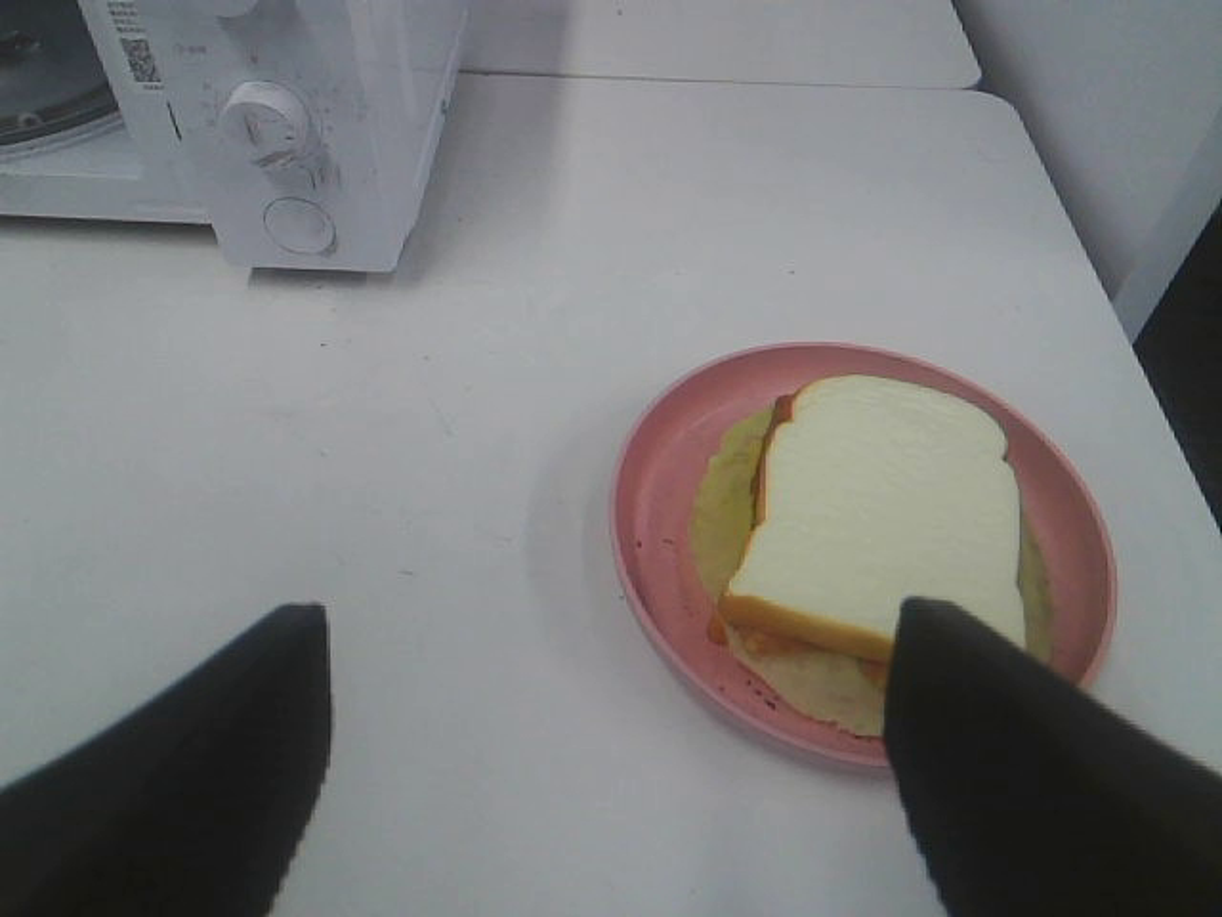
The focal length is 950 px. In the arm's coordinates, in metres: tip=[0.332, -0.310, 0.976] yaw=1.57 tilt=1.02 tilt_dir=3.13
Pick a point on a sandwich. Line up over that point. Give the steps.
Sandwich: at (886, 501)
Where the gripper would land: below the image
Error right in the image ~ 0.119 m
Error up in the image ~ 0.156 m
Image right, in the arm's axes = (cos(yaw), sin(yaw)) = (cos(1.57), sin(1.57)) = (0.001, 1.000)
Image up, in the arm's axes = (-sin(yaw), cos(yaw)) = (-1.000, 0.001)
Move = error right * image right + error up * image up = 0.119 * (0.001, 1.000) + 0.156 * (-1.000, 0.001) = (-0.156, 0.119) m
Goal = tip + move = (0.332, -0.310) + (-0.156, 0.119) = (0.176, -0.191) m
Distance to move = sqrt((-0.156)**2 + 0.119**2) = 0.196 m
Lined up already (within 0.02 m)? 0.196 >= 0.02, so no
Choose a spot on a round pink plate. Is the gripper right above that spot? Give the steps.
Round pink plate: at (657, 505)
Where the gripper would land: below the image
Error right in the image ~ 0.033 m
Error up in the image ~ 0.183 m
Image right, in the arm's axes = (cos(yaw), sin(yaw)) = (cos(1.57), sin(1.57)) = (0.001, 1.000)
Image up, in the arm's axes = (-sin(yaw), cos(yaw)) = (-1.000, 0.001)
Move = error right * image right + error up * image up = 0.033 * (0.001, 1.000) + 0.183 * (-1.000, 0.001) = (-0.183, 0.033) m
Goal = tip + move = (0.332, -0.310) + (-0.183, 0.033) = (0.149, -0.277) m
Distance to move = sqrt((-0.183)**2 + 0.033**2) = 0.186 m
Lined up (within 0.02 m)? 0.186 >= 0.02, so no
